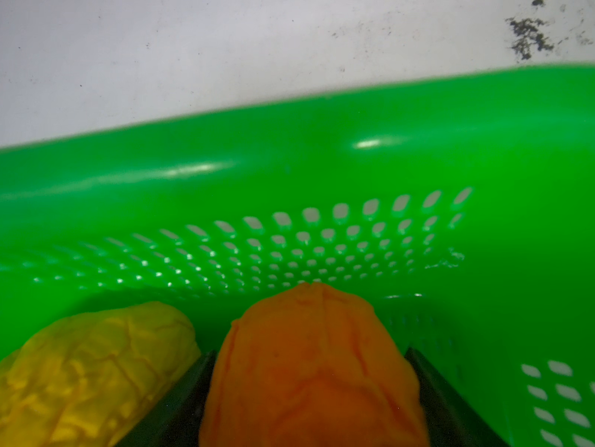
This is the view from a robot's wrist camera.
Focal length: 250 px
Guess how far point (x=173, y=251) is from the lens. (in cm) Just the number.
7.5
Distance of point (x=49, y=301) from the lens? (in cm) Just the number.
9.6
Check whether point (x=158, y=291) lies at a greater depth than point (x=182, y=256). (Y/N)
Y
